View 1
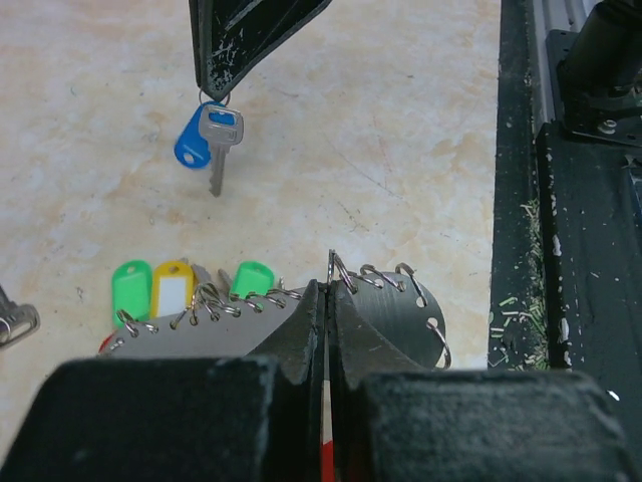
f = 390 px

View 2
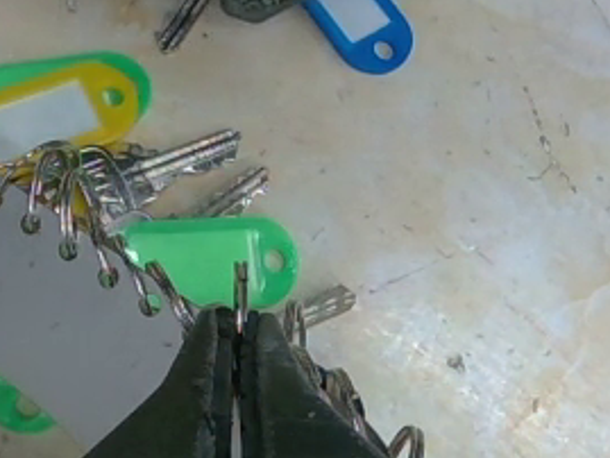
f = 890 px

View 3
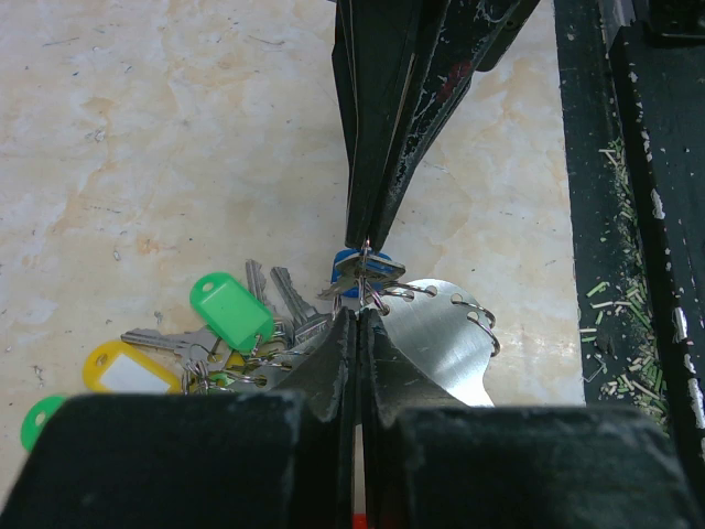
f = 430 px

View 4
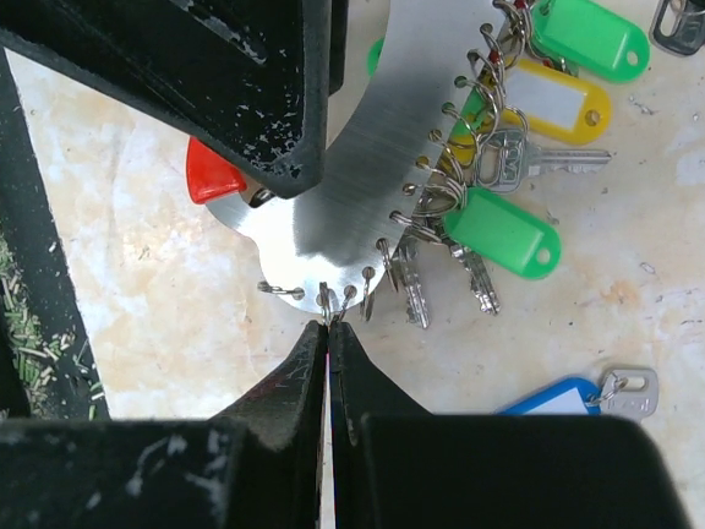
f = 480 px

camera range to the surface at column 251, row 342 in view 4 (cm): 18.6
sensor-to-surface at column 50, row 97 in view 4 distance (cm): 17.7
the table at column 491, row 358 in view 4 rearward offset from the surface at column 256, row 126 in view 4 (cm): 9.6
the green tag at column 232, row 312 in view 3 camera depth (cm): 18.7
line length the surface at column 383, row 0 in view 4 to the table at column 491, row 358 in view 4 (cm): 14.2
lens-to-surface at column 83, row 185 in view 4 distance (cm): 18.0
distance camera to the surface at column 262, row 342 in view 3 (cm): 18.1
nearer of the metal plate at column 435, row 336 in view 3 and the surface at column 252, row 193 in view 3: metal plate at column 435, row 336 in view 3
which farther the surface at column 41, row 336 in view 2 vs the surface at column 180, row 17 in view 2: surface at column 180, row 17 in view 2
